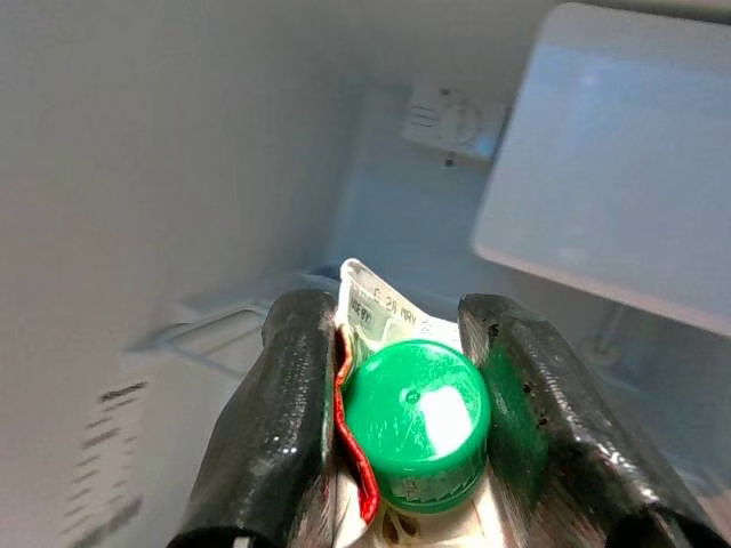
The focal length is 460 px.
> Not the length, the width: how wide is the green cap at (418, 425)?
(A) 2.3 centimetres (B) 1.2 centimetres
A
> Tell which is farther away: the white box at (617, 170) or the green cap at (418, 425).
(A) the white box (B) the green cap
A
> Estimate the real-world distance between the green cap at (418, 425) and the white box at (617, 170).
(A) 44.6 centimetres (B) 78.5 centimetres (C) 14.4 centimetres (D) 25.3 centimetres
C
